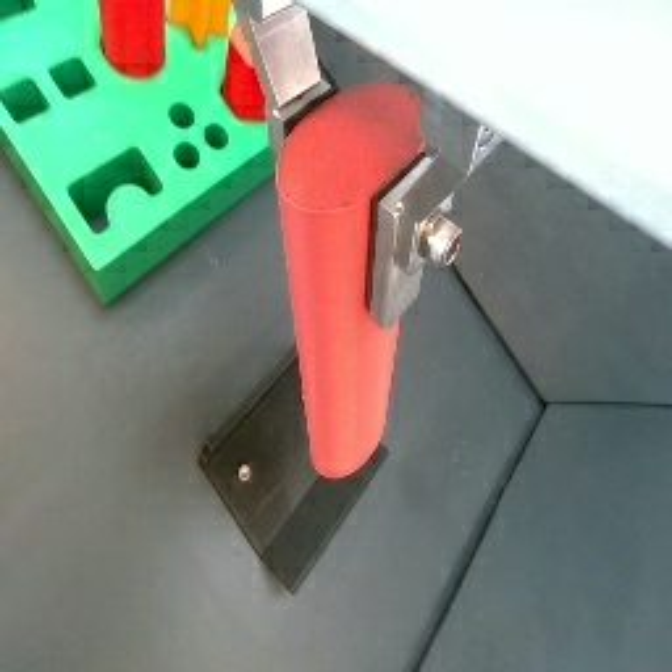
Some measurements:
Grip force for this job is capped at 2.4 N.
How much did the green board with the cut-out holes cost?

The photo can't tell us what the green board cost.

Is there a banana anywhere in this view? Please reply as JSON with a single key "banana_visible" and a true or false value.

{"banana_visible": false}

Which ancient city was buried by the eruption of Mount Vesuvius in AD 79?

Pompeii

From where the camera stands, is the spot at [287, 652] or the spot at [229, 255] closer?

The closer one is the spot at [287, 652].

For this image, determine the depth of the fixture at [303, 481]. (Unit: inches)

14.0 inches from the camera.

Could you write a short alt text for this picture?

A metal gripper holds a red peg with an oval end above a dark surface, near a green board with holes.

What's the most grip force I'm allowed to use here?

The grip force is capped at 2.4 N.

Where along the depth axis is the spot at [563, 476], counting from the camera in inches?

It's 16.7 inches away.

